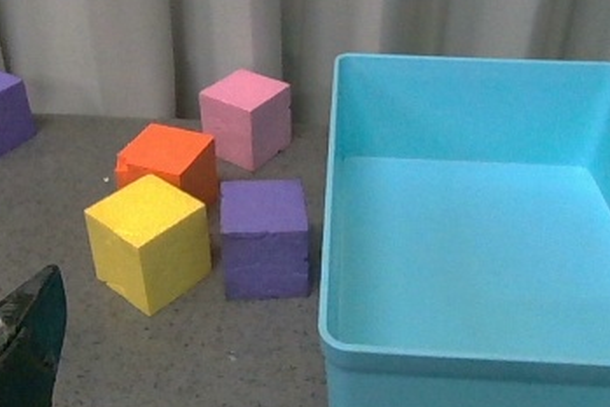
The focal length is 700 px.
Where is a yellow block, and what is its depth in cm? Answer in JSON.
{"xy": [149, 229], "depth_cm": 45.3}
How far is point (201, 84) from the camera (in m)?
0.726
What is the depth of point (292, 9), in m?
0.686
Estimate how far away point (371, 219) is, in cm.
56.3
